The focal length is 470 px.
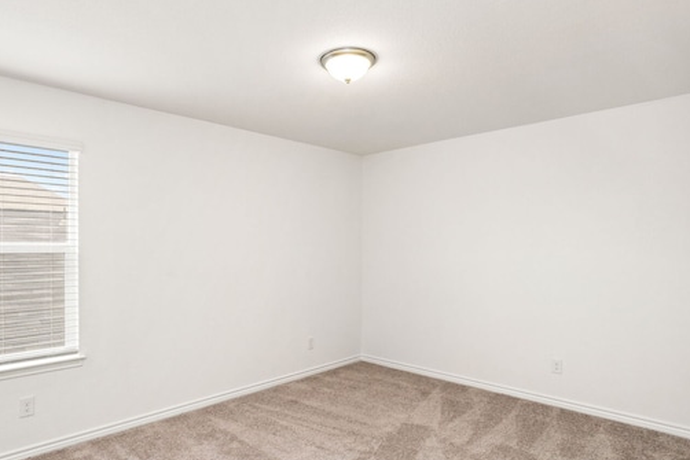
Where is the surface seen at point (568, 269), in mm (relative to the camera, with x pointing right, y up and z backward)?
(1750, -317, -3773)

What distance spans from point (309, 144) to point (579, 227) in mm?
2481

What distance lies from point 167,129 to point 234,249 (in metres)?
1.10

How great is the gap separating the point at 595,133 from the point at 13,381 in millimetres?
4282

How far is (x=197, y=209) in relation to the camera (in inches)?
145

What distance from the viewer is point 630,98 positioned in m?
3.31

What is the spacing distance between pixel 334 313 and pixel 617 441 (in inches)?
104

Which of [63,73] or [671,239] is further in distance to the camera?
[671,239]

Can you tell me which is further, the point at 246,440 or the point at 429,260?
the point at 429,260

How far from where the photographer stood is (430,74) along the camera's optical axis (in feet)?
9.22

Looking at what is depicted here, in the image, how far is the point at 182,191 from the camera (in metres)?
3.59

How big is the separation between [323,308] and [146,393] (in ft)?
6.32

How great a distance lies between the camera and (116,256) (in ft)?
10.5

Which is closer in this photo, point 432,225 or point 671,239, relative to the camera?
point 671,239

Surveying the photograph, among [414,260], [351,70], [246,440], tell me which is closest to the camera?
[351,70]

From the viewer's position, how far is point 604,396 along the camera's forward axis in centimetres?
356

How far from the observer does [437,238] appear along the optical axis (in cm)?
459

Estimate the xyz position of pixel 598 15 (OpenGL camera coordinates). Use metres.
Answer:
(1.11, 0.94, -2.15)

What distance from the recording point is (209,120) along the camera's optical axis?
3.72m

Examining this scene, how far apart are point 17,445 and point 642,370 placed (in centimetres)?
415

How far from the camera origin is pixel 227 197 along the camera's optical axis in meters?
3.91

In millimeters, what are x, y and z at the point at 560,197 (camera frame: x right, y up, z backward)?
(1696, 257, -3817)

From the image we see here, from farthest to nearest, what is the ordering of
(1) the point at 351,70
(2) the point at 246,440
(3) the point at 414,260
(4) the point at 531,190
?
(3) the point at 414,260, (4) the point at 531,190, (2) the point at 246,440, (1) the point at 351,70
